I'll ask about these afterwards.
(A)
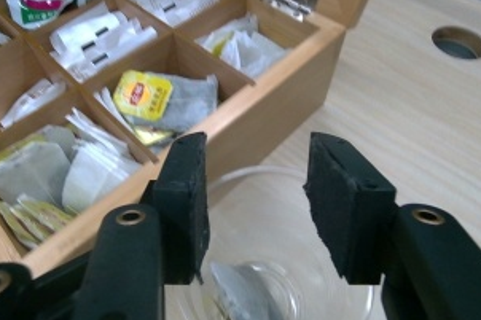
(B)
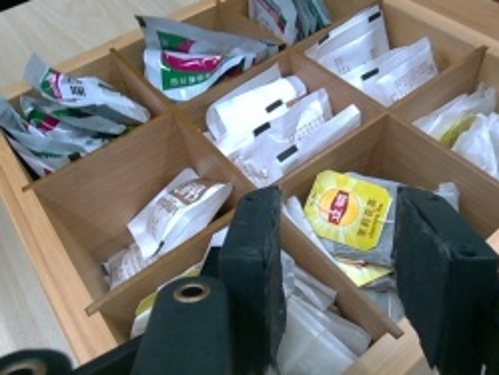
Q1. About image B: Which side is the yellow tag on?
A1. right

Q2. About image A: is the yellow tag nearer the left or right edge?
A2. left

